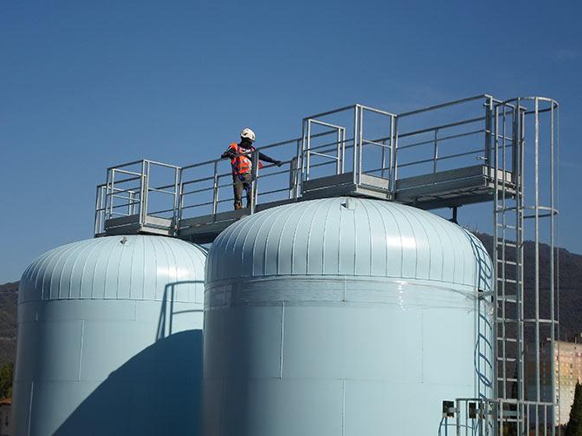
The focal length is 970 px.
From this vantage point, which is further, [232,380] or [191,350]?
[191,350]

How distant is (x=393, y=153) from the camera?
23646 mm

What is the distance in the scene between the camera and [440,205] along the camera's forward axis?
23993mm

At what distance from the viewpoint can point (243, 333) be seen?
21013mm

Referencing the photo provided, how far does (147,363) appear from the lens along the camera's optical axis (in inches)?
1084

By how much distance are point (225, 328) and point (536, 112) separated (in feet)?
27.7

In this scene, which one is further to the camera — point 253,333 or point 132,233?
point 132,233

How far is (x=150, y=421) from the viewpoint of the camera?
27.2 metres

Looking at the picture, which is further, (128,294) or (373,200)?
(128,294)

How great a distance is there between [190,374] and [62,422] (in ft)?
12.5

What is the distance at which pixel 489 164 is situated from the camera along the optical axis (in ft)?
71.9

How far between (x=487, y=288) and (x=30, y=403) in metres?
14.0

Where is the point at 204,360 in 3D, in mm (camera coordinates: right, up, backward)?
(-2009, -3318, -22558)

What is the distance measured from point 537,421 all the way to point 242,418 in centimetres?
617

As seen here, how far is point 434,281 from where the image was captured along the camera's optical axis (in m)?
20.5

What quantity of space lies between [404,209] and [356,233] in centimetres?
191

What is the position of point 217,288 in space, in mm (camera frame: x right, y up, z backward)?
(-1665, -1595, -22028)

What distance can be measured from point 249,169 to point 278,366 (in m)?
9.14

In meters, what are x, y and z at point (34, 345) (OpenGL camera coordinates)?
(-7.48, -3.72, -28.25)

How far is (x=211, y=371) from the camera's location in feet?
72.0

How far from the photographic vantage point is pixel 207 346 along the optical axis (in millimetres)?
22402
